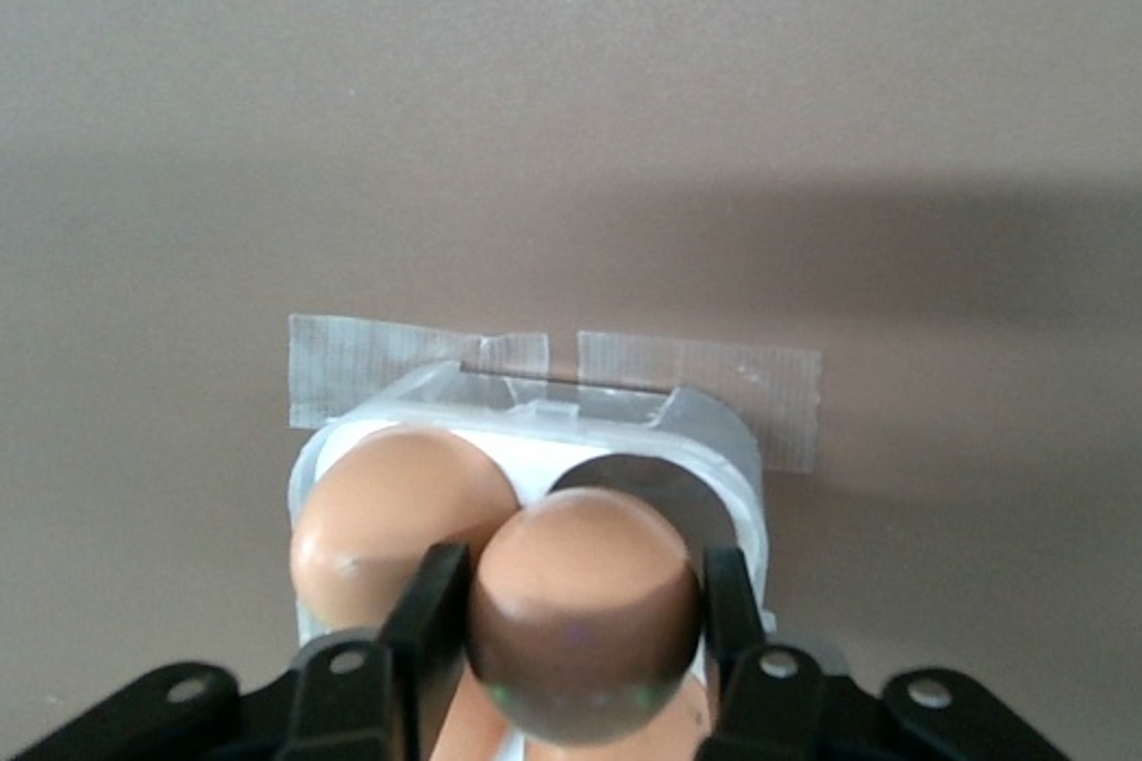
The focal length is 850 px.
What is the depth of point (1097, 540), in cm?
19.2
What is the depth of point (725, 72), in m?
0.18
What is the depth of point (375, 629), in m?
0.14
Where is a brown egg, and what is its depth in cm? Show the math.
Pixel: (584, 596)
Opposite edges: (584, 488), (584, 742)
Size in pixels = 742 - 488 = 254 px
Physical size ~ 4.2 cm
Distance = focal length * physical size / size in pixels = 850 * 4.2 / 254 = 14.1 cm
